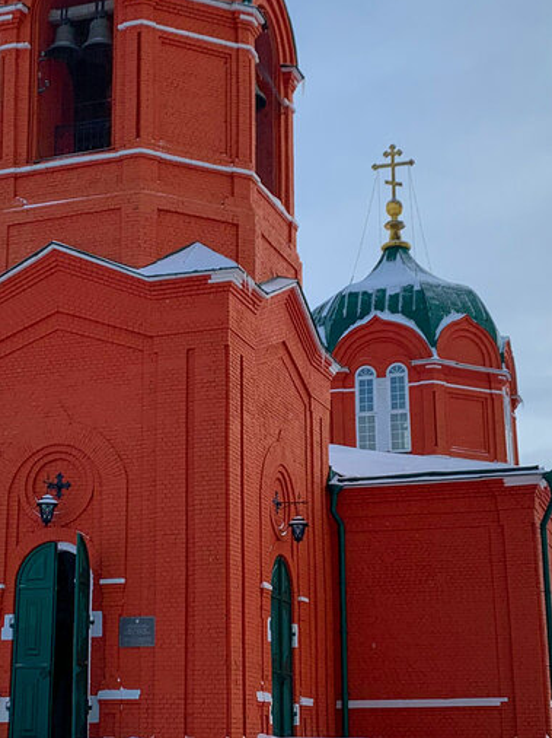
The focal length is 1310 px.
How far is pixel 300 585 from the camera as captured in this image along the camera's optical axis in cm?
1728

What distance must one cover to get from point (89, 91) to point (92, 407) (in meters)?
4.91

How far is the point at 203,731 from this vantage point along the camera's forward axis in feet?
44.6

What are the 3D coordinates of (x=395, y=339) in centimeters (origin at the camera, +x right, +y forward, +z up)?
(260, 2871, 66)

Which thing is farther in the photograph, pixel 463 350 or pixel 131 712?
pixel 463 350

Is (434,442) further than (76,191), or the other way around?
(434,442)

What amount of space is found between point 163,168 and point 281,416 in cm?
355

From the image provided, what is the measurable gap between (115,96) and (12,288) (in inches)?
108

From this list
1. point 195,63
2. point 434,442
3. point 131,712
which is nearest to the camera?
point 131,712

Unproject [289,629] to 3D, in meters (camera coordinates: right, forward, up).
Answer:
(0.16, 16.72, -3.32)

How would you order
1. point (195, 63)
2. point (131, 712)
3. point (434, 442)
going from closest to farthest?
point (131, 712), point (195, 63), point (434, 442)

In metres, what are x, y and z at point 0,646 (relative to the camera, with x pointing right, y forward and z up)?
(-3.09, 14.51, -3.11)

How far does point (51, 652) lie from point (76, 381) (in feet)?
10.2

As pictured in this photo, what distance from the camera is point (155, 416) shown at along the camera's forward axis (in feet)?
48.1

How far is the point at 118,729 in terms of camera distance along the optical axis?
1383 cm

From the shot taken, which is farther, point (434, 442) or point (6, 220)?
point (434, 442)

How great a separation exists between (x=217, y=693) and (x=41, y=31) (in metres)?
8.79

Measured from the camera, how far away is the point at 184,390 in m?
14.7

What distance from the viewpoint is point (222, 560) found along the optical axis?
13978 millimetres

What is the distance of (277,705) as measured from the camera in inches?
637

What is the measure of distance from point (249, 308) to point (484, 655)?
646 cm

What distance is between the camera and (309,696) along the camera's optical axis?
17053 millimetres

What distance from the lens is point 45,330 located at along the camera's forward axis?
1544cm
